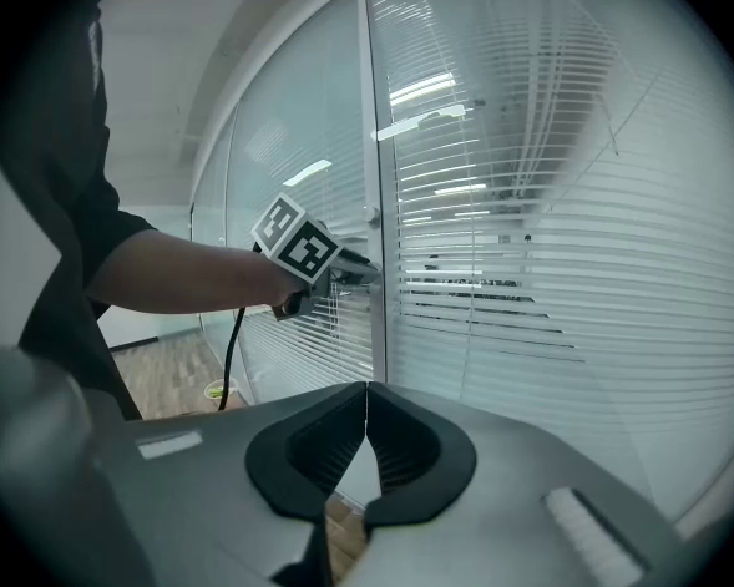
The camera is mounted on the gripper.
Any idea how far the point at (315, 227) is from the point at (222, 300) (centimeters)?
I get 13.8 centimeters.

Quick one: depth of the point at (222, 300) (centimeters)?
Roughly 19.0 centimeters from the viewpoint.

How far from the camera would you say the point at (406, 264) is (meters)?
The point at (406, 264) sits about 0.337 meters away.

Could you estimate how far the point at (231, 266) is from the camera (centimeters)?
It's roughly 18.5 centimeters from the lens.

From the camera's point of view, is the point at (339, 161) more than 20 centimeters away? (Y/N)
Y

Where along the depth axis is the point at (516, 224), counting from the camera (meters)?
It's 0.224 meters away.

